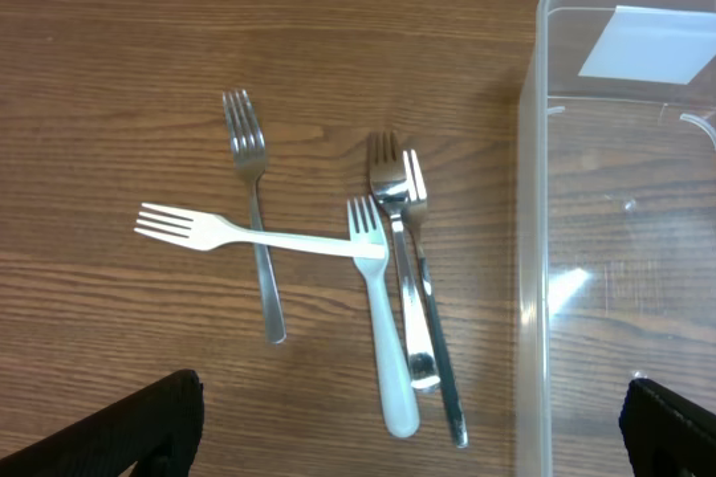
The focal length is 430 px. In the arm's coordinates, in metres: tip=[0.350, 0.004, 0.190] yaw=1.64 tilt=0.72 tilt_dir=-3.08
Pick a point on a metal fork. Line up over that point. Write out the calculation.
Metal fork: pixel (389, 180)
Where the gripper would land: (410, 367)
Gap right in the picture ≈ -0.017 m
Gap up in the picture ≈ 0.127 m
Picture right, in the arm's axes = (cos(yaw), sin(yaw)) = (cos(1.64), sin(1.64)) = (-0.069, 0.998)
Picture up, in the arm's axes = (-sin(yaw), cos(yaw)) = (-0.998, -0.069)
Move = gap right · picture right + gap up · picture up = -0.017 · (-0.069, 0.998) + 0.127 · (-0.998, -0.069) = (-0.126, -0.026) m
New position = tip + move = (0.350, 0.004) + (-0.126, -0.026) = (0.224, -0.022) m
Length of the move = √((-0.126)² + (-0.026)²) = 0.129 m
Already lined up (within 0.02 m)? 0.129 ≥ 0.02, so no
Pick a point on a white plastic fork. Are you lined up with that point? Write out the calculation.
White plastic fork: pixel (199, 231)
Where the gripper would land: (410, 367)
Gap right in the picture ≈ -0.151 m
Gap up in the picture ≈ 0.091 m
Picture right, in the arm's axes = (cos(yaw), sin(yaw)) = (cos(1.64), sin(1.64)) = (-0.069, 0.998)
Picture up, in the arm's axes = (-sin(yaw), cos(yaw)) = (-0.998, -0.069)
Move = gap right · picture right + gap up · picture up = -0.151 · (-0.069, 0.998) + 0.091 · (-0.998, -0.069) = (-0.080, -0.157) m
New position = tip + move = (0.350, 0.004) + (-0.080, -0.157) = (0.270, -0.153) m
Length of the move = √((-0.080)² + (-0.157)²) = 0.176 m
Lined up (within 0.02 m)? 0.176 ≥ 0.02, so no
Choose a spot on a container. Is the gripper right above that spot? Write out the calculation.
Container: pixel (676, 150)
Where the gripper would land: (410, 367)
Gap right in the picture ≈ 0.200 m
Gap up in the picture ≈ 0.159 m
Picture right, in the arm's axes = (cos(yaw), sin(yaw)) = (cos(1.64), sin(1.64)) = (-0.069, 0.998)
Picture up, in the arm's axes = (-sin(yaw), cos(yaw)) = (-0.998, -0.069)
Move = gap right · picture right + gap up · picture up = 0.200 · (-0.069, 0.998) + 0.159 · (-0.998, -0.069) = (-0.172, 0.189) m
New position = tip + move = (0.350, 0.004) + (-0.172, 0.189) = (0.178, 0.193) m
Length of the move = √((-0.172)² + 0.189²) = 0.256 m
Lined up (within 0.02 m)? 0.256 ≥ 0.02, so no
